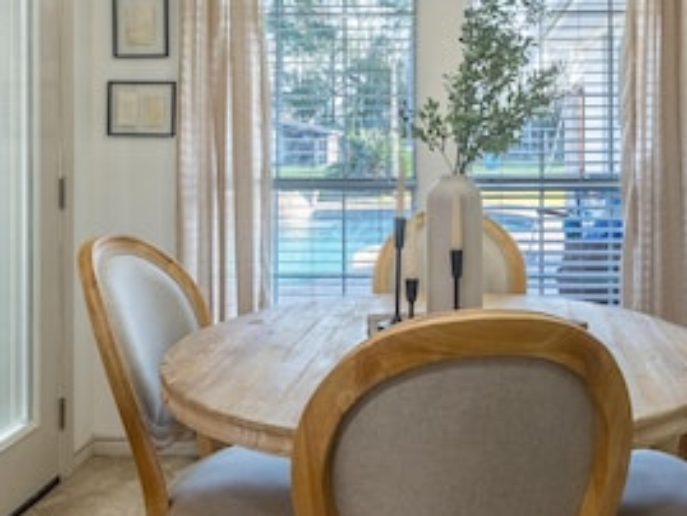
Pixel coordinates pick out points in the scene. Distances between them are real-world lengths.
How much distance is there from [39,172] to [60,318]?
0.56m

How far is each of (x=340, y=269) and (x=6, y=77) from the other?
138cm

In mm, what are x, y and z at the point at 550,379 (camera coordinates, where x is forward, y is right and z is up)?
(1040, 274, -156)

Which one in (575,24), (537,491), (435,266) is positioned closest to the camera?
(537,491)

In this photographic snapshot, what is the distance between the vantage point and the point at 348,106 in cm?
312

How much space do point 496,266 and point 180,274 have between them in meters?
0.94

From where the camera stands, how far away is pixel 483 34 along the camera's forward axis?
1.61 meters

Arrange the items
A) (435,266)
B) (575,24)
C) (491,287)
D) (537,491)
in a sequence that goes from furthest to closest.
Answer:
(575,24) > (491,287) > (435,266) > (537,491)

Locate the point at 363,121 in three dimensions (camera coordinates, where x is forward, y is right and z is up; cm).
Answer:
(312, 9, 55)

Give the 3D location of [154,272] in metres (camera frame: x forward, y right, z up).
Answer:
(2.06, -0.46, -0.02)

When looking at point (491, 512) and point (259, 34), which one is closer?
point (491, 512)

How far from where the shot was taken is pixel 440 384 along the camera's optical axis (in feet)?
3.40

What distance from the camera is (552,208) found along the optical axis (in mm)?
3080

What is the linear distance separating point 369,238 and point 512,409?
86.6 inches

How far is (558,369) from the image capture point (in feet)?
3.39

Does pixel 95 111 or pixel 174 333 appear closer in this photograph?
pixel 174 333

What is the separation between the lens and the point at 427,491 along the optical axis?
3.62 ft

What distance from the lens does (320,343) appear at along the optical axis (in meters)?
1.83

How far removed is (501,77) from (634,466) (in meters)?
0.91

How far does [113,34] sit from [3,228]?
2.98ft

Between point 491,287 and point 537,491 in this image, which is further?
point 491,287

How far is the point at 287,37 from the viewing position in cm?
312

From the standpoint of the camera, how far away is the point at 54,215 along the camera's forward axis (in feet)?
9.99
